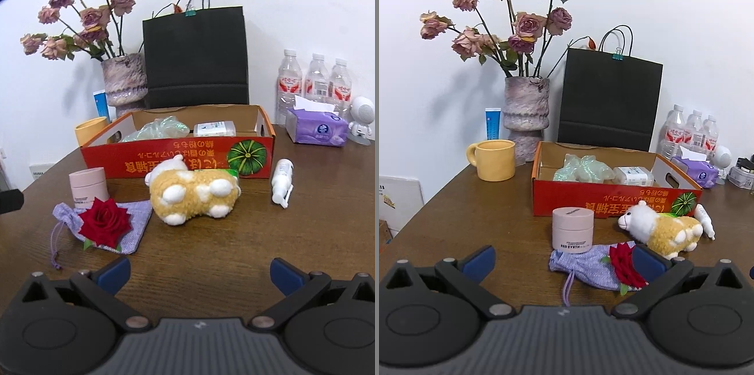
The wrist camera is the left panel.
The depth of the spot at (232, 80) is 17.8 in.
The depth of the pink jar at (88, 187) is 11.1 in.
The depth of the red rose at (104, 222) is 8.7 in.
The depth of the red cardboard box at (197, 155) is 12.7 in.
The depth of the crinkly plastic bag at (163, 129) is 17.2 in.
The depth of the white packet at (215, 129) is 16.3 in.
